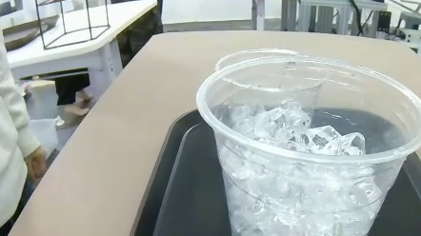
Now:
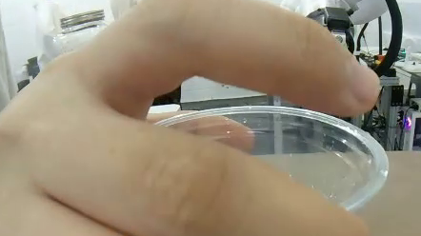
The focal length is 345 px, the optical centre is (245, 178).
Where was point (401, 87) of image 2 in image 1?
[389, 13]
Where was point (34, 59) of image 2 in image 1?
out of view
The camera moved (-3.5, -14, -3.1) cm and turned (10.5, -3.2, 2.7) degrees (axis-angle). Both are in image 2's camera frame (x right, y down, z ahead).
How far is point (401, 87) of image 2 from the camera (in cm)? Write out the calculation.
Same point in image 1: (389, 13)
Lens distortion: too large to triangulate
Estimated depth ≈ 204.3 cm
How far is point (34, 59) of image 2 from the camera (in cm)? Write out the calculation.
Same point in image 1: out of view, so can't triangulate
Estimated depth ≈ 310.1 cm
